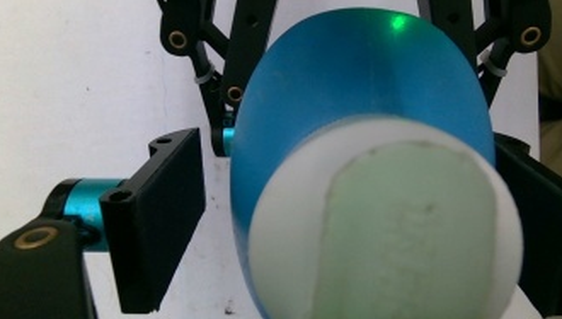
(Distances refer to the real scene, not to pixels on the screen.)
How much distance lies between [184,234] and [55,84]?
0.292 meters

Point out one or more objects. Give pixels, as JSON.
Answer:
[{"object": "white cap", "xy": [382, 237]}]

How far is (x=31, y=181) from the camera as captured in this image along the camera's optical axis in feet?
1.078

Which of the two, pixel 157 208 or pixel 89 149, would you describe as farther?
pixel 89 149

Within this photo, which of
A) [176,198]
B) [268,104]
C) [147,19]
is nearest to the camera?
[268,104]

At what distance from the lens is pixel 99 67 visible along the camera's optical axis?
313mm

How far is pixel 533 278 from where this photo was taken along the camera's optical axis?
77 mm

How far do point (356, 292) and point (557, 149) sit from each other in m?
0.492

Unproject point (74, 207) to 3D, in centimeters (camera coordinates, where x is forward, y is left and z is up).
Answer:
(7.8, 4.2, -1.0)

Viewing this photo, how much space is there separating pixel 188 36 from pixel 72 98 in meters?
0.256

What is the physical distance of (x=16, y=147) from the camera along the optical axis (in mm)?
327

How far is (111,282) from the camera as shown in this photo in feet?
1.082

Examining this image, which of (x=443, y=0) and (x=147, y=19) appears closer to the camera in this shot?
(x=443, y=0)

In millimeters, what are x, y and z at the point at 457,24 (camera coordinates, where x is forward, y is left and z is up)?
(97, -49, 37)

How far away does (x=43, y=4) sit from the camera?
0.313 m

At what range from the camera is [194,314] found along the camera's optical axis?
0.324 m

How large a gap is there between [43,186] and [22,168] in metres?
0.024

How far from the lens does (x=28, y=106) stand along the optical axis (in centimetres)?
32.3
